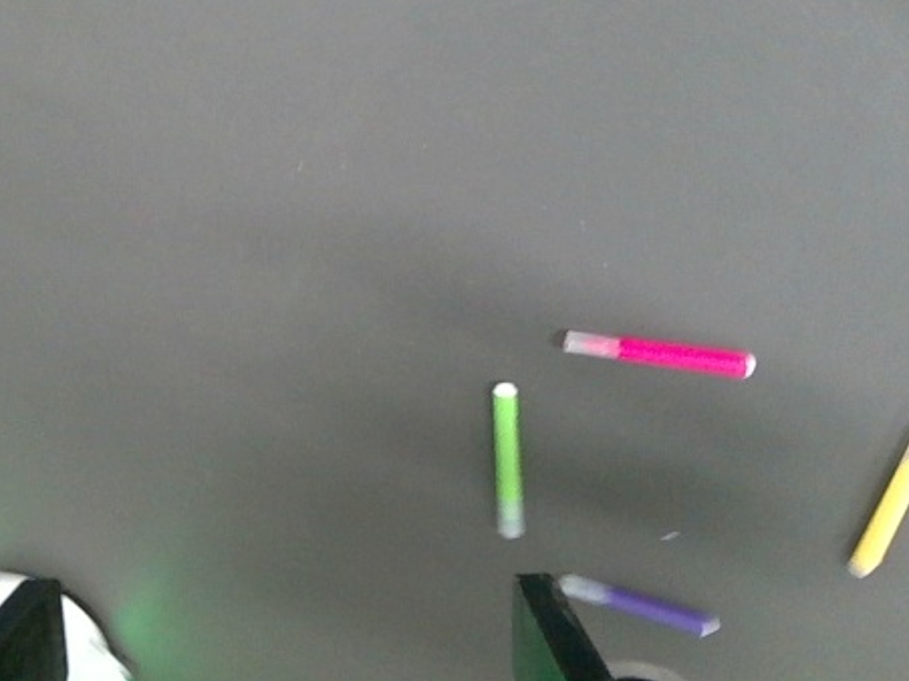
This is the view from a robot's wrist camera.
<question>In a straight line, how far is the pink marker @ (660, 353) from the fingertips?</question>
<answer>17.7in</answer>
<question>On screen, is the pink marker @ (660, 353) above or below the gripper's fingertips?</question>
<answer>above</answer>
